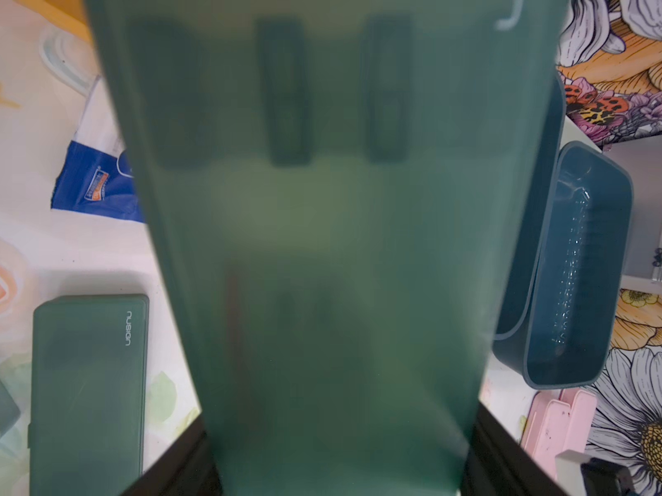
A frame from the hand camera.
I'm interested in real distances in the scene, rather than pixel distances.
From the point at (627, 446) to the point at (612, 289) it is 331 mm.
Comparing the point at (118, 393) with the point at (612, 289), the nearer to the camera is the point at (118, 393).
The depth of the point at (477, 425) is 75 mm.
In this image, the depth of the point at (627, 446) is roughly 542 mm.
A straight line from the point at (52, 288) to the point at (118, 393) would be 95 mm long.
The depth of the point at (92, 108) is 214 mm.
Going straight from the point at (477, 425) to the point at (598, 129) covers 714 mm.
